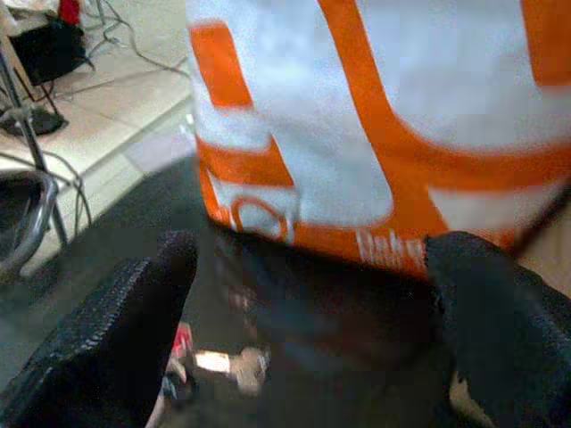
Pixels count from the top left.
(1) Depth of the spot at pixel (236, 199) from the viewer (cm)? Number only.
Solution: 30
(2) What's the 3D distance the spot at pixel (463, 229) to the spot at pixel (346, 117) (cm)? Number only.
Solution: 10
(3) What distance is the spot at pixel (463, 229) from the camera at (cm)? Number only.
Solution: 22
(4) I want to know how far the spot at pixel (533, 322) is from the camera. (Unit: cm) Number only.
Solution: 6
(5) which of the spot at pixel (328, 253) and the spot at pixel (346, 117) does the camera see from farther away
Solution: spot at pixel (328, 253)
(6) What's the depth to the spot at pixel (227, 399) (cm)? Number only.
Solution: 23
